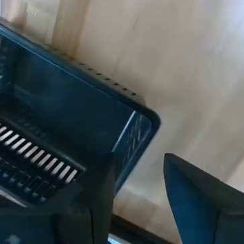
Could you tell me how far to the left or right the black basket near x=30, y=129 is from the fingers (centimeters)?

left by 9.5

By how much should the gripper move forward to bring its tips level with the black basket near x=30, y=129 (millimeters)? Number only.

97

